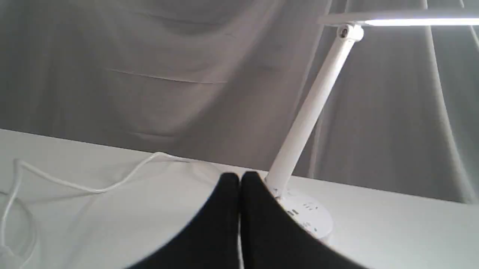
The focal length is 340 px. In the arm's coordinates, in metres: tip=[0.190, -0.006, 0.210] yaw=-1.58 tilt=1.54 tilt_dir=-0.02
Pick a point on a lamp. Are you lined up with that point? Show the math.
Lamp: pixel (310, 112)
Spot straight below the gripper: below the picture
Offset right in the picture ~ 0.126 m
Offset up in the picture ~ 0.340 m
Picture right, in the arm's axes = (cos(yaw), sin(yaw)) = (cos(-1.58), sin(-1.58)) = (-0.009, -1.000)
Picture up, in the arm's axes = (-sin(yaw), cos(yaw)) = (1.000, -0.009)
Move = offset right * picture right + offset up * picture up = 0.126 * (-0.009, -1.000) + 0.340 * (1.000, -0.009) = (0.339, -0.129) m
New position = tip + move = (0.190, -0.006) + (0.339, -0.129) = (0.529, -0.135) m
Length of the move = sqrt(0.339**2 + (-0.129)**2) = 0.363 m
Lined up (within 0.02 m)? 0.363 >= 0.02, so no
